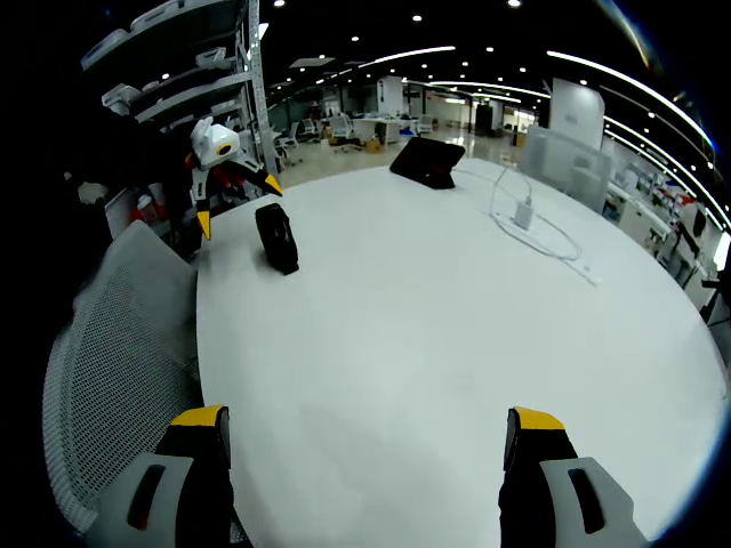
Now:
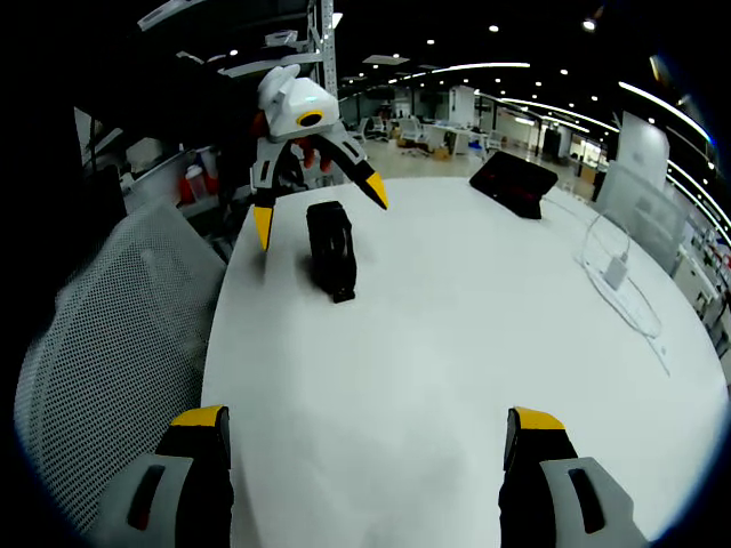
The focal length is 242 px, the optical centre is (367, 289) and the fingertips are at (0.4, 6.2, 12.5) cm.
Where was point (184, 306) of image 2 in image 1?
[171, 310]
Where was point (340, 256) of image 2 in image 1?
[284, 240]
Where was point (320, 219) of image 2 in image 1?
[265, 217]
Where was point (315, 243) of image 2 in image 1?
[264, 234]
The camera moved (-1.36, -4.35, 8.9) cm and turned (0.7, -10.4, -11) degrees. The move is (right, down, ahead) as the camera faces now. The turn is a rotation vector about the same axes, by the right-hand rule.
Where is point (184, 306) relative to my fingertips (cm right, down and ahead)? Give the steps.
Match in image 1: (171, 310)
Lens distortion: too large to triangulate
Depth by eye ≈ 23.4 cm
Right of the camera ≈ -22.4 cm
Down from the camera ≈ 2.1 cm
From the fingertips = (right, down, depth) − fingertips = (-22.4, 2.1, 23.4) − (0.4, 6.2, 12.5) = (-22.8, -4.1, 10.9) cm
Would the fingertips close on that exact spot? no
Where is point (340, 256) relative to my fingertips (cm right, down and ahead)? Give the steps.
Match in image 1: (284, 240)
Lens distortion: too large to triangulate
Depth by eye ≈ 25.9 cm
Right of the camera = (x − centre x) × depth / focal length = (340 − 367) × 25.9 / 242 = -2.9 cm
Down from the camera = (y − centre y) × depth / focal length = (256 − 289) × 25.9 / 242 = -3.5 cm
From the fingertips = (right, down, depth) − fingertips = (-2.9, -3.5, 25.9) − (0.4, 6.2, 12.5) = (-3.3, -9.7, 13.4) cm
Would the fingertips close on that exact spot? no
